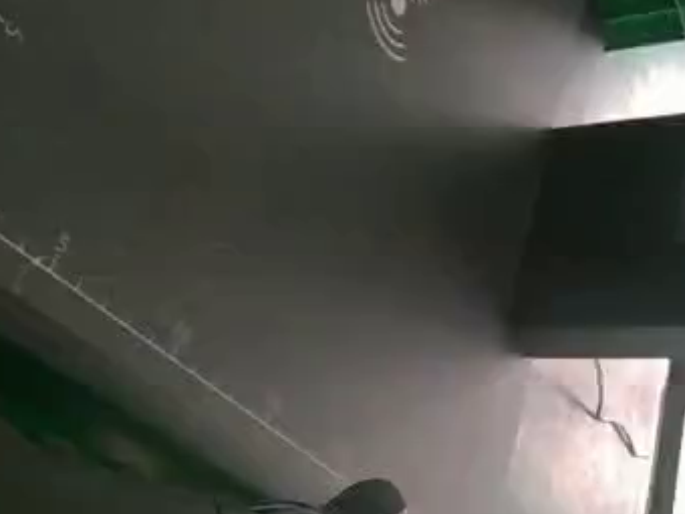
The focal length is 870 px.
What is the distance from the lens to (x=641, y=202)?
0.454 meters

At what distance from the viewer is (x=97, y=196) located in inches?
10.26

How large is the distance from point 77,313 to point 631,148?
13.05 inches

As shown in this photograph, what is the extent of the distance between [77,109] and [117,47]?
0.078 feet

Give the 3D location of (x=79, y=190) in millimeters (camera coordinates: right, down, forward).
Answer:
(-70, -17, 256)

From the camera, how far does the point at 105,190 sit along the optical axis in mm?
262

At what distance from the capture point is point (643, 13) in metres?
0.595

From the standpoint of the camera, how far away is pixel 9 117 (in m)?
0.238

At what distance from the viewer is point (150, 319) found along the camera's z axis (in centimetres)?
27.4

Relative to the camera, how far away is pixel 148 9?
27.6 cm

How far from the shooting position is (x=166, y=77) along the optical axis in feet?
0.923

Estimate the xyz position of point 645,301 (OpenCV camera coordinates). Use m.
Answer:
(0.154, 0.022, 0.425)

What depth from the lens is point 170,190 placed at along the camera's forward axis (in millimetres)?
283

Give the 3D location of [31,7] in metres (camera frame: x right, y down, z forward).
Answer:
(-0.077, -0.063, 0.243)

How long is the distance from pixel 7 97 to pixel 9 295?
0.049 m
